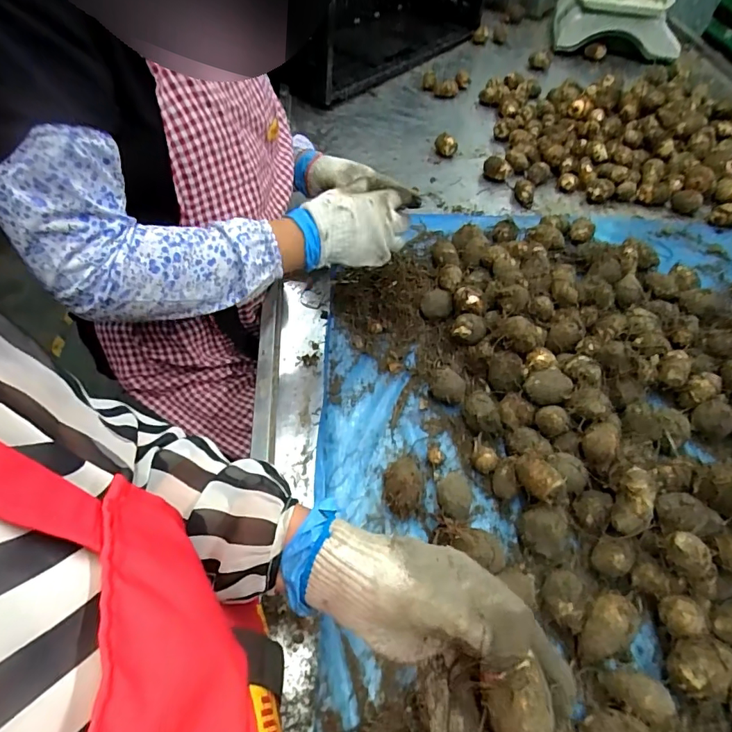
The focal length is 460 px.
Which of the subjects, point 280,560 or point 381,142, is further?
point 381,142

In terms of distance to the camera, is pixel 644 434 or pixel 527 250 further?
pixel 527 250

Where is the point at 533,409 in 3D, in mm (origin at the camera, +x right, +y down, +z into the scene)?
(186, 48, 513)

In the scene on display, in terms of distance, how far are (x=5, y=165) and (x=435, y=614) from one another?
17.20 inches

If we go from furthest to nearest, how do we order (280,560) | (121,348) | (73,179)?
1. (121,348)
2. (73,179)
3. (280,560)

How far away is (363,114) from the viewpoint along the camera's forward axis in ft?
3.262

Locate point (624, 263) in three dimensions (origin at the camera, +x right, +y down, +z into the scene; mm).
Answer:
(373, -148, 670)

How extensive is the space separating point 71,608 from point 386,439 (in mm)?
384

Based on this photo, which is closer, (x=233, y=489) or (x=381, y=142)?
(x=233, y=489)

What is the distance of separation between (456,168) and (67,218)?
0.686m

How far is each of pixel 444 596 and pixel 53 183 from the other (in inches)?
16.17

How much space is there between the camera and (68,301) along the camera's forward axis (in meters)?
0.422

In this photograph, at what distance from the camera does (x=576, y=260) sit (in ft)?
2.308

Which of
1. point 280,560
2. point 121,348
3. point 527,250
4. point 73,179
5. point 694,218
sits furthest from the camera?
point 694,218

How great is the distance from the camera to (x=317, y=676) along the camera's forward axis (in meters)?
0.398

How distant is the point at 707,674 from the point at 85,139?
655 millimetres

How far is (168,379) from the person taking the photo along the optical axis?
59.2 centimetres

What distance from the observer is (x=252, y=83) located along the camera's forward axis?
50.5cm

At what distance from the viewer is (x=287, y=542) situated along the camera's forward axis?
30.4cm

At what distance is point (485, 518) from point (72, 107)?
516 millimetres

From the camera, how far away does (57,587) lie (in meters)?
0.176

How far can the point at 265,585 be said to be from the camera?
31.5cm

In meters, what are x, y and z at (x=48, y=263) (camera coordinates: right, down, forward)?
(-0.271, -0.087, 0.395)
